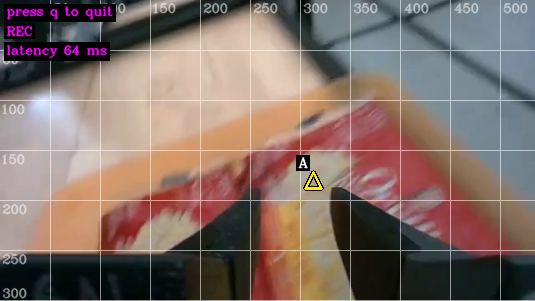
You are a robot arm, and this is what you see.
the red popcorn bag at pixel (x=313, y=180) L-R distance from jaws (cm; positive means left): -1.5
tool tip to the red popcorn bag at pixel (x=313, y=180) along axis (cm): 4.1
